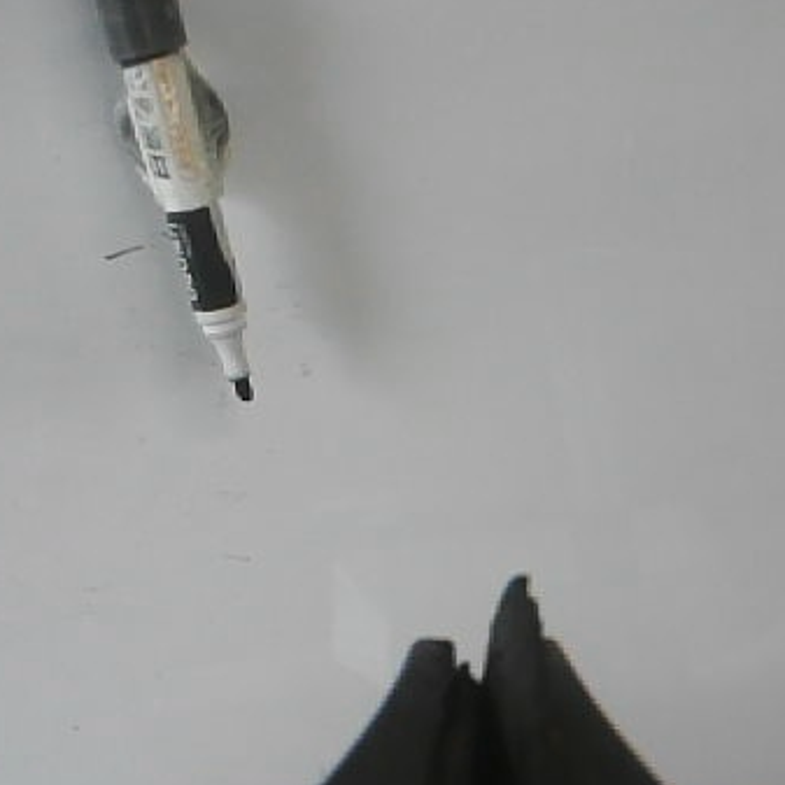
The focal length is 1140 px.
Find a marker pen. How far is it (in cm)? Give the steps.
Location: (175, 129)
Edges: (150, 184), (222, 157)
Span in the image = √((222 - 150)² + (184 - 157)²) = 77 px
Physical span ≈ 2.1 cm
Distance from the camera = focal length × physical span / span in the image = 1140 × 2.1 / 77 = 31.1 cm
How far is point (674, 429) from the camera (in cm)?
40.1
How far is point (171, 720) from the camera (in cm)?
40.4
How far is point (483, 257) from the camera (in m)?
0.360
